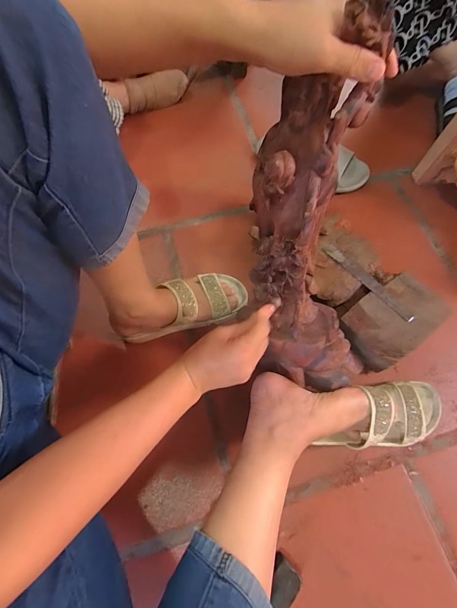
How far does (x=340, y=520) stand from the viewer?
1.488 ft

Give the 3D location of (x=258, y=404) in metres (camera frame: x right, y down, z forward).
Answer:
(0.041, 0.135, 0.425)

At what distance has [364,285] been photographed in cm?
49.2

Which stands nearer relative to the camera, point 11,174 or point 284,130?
point 11,174

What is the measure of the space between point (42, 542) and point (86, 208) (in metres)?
0.25

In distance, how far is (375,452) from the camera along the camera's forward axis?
1.566 feet

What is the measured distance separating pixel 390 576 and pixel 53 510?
0.44 metres

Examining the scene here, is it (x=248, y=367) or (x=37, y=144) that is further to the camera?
(x=248, y=367)

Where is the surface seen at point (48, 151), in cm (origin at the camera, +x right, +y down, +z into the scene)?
(-12.0, -10.2, 20.8)

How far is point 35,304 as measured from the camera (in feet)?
1.02

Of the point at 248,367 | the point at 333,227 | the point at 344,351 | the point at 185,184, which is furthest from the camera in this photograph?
the point at 185,184

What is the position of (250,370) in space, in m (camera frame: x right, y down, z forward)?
(0.026, 0.076, 0.363)

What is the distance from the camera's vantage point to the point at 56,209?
0.24m

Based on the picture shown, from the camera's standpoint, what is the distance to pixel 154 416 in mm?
325

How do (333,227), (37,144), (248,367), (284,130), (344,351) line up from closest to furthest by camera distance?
(37,144) → (284,130) → (248,367) → (344,351) → (333,227)

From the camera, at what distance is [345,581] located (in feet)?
1.39

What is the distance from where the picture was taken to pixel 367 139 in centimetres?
80.8

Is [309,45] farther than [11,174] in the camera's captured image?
Yes

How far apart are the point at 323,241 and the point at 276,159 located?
9.66 inches

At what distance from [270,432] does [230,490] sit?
78mm

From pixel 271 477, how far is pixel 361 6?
44.6 centimetres

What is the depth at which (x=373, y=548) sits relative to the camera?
43.8 centimetres

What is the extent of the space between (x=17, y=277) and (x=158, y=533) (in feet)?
1.31
